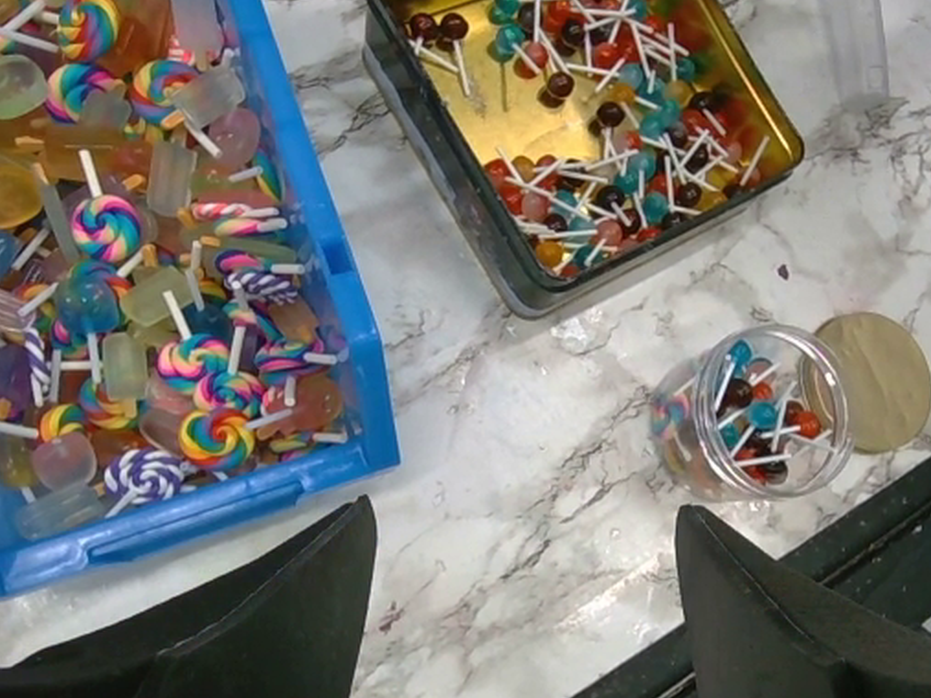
Among the round gold lid seen at 887,384 and the blue bin seen at 2,566, the end effector's fingertips are closer to the blue bin.
The arm's lateral step to align the jaws with the jar seen at 748,419 is 10 cm to the right.
The forward offset of the jar seen at 748,419 from the gripper's fingertips along the tool axis is 15 cm.
